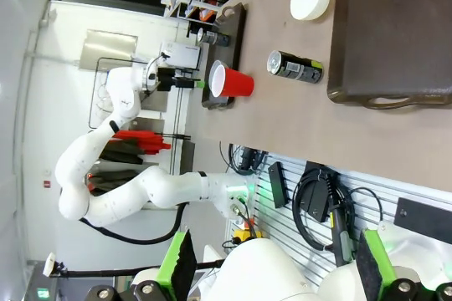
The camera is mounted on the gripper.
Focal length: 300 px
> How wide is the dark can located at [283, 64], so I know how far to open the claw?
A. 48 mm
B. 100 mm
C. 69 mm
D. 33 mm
A
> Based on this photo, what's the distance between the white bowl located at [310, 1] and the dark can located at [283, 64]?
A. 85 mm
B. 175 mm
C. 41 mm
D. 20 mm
B
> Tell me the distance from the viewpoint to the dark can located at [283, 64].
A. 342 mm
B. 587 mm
B
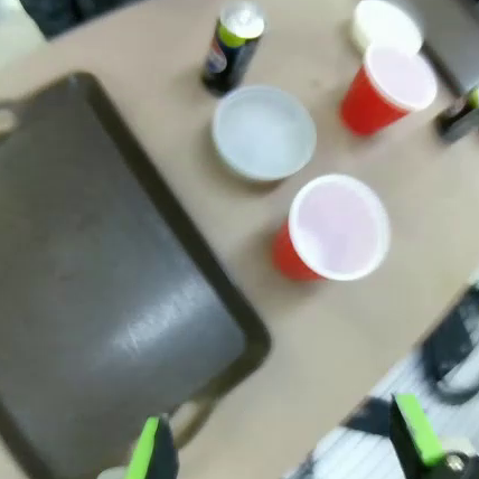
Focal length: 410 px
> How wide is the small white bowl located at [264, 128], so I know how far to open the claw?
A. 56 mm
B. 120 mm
B
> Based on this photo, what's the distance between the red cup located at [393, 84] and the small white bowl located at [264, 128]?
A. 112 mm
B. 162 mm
B
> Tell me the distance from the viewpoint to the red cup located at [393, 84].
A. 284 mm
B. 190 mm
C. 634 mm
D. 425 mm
D
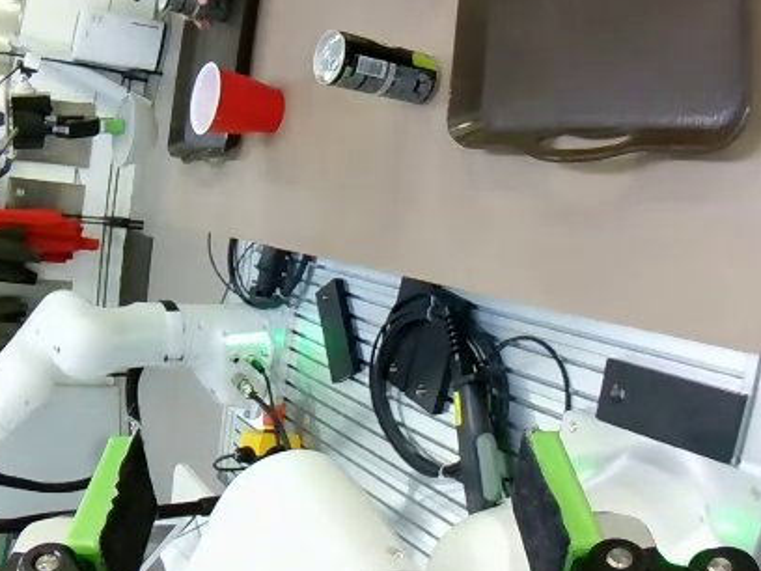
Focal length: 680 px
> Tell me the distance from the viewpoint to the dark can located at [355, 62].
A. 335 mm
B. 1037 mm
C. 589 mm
C
